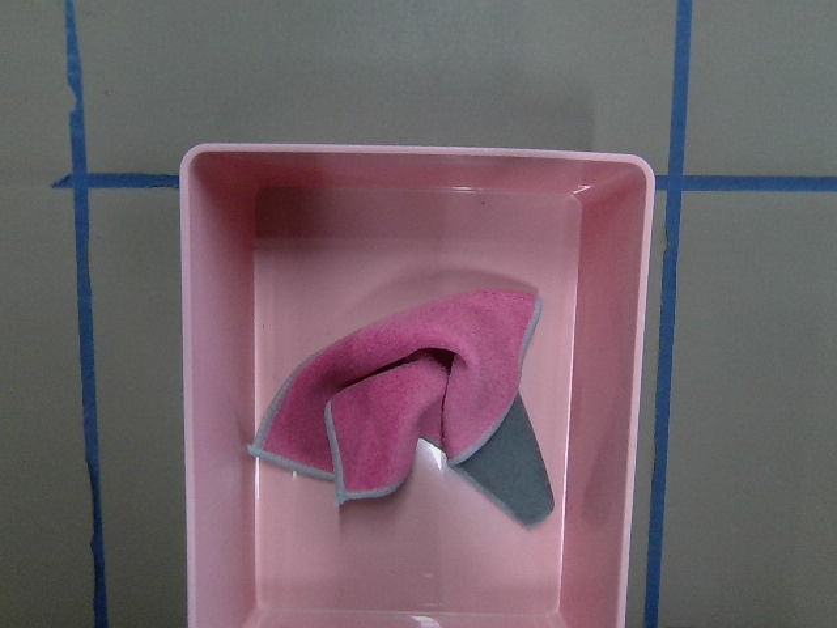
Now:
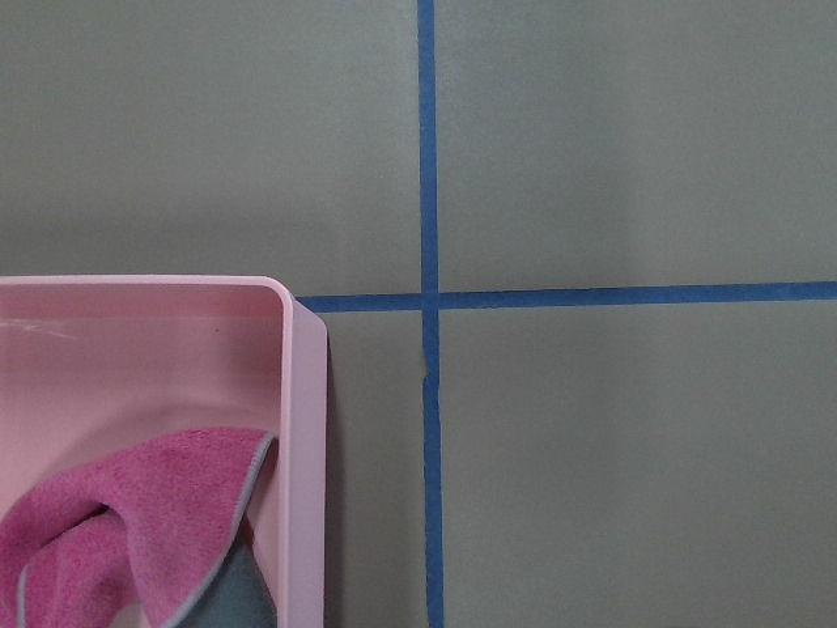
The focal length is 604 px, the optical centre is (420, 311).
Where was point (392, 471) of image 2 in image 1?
hidden
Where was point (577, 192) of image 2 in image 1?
[810, 88]
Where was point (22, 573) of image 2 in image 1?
[327, 413]
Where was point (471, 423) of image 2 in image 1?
[704, 288]
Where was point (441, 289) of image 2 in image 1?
[686, 172]
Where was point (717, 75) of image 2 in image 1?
out of view
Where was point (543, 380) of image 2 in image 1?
[767, 252]
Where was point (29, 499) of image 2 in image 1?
[347, 347]
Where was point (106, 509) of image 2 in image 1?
[413, 358]
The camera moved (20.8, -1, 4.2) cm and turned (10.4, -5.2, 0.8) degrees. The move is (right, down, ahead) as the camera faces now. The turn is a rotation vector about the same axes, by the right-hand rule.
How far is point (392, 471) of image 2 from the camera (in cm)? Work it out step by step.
In image 1: hidden, so can't triangulate
Estimated depth ≈ 36.2 cm
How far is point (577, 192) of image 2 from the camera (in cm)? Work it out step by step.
In image 1: (810, 88)
Lens distortion: small
Corrected for the turn = (810, 88) rotated by (-10.4, 5.2, -0.8) degrees = (867, 190)
Shift in x = 867 - 577 = 290 px
Pixels from centre = 867 - 420 = 447 px
Depth = (focal length · move right - pixels from centre · move ahead) / shift = (604 · 20.8 - 447 · 4.2) / 290 = (12563.2 - 1877.4) / 290 = 10685.8 / 290 = 36.8 cm
